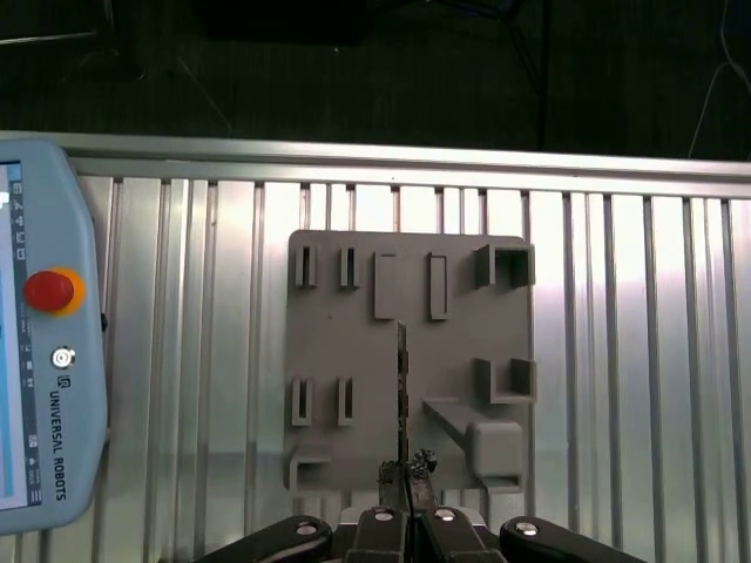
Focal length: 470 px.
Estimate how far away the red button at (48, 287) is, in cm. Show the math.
Real span ~ 2.8 cm
Opposite edges: (48, 271), (48, 311)
Span in the image = 311 - 271 = 40 px
Distance from the camera = focal length * real span / span in the image = 470 * 2.8 / 40 = 32.9 cm
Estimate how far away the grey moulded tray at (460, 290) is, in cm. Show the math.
Real span ~ 20.0 cm
Opposite edges: (286, 363), (534, 366)
Span in the image = sqrt((534 - 286)**2 + (366 - 363)**2) = 248 px
Distance from the camera = focal length * real span / span in the image = 470 * 20.0 / 248 = 37.9 cm
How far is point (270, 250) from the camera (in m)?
0.395
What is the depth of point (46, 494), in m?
0.335
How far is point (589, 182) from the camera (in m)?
0.426
